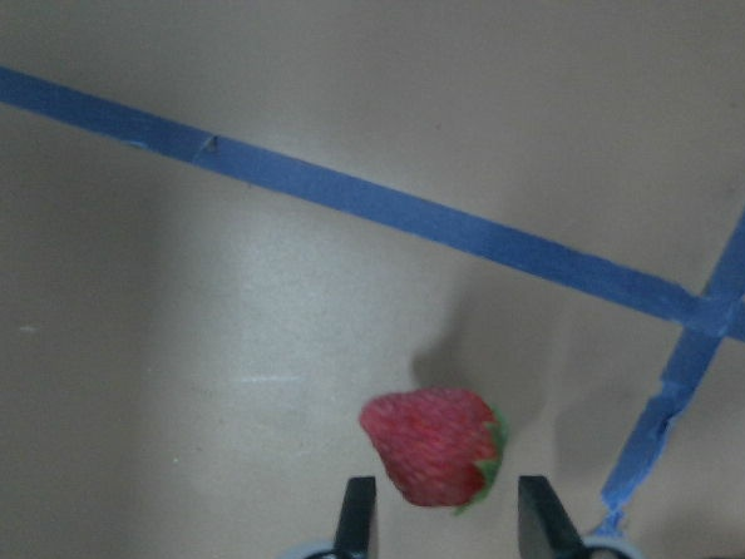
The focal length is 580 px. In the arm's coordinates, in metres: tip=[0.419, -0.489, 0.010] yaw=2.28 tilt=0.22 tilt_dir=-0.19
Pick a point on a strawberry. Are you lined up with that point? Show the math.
Strawberry: pixel (434, 446)
Going straight down, the gripper lands at: (452, 485)
Gap right in the image ≈ -0.001 m
Gap up in the image ≈ 0.026 m
Image right, in the arm's axes = (cos(yaw), sin(yaw)) = (cos(2.28), sin(2.28)) = (-0.651, 0.759)
Image up, in the arm's axes = (-sin(yaw), cos(yaw)) = (-0.759, -0.651)
Move = gap right × image right + gap up × image up = -0.001 × (-0.651, 0.759) + 0.026 × (-0.759, -0.651) = (-0.019, -0.018) m
Goal = tip + move = (0.419, -0.489) + (-0.019, -0.018) = (0.400, -0.507) m
Length of the move = √((-0.019)² + (-0.018)²) = 0.026 m
Lined up (within 0.02 m)? 0.026 ≥ 0.02, so no
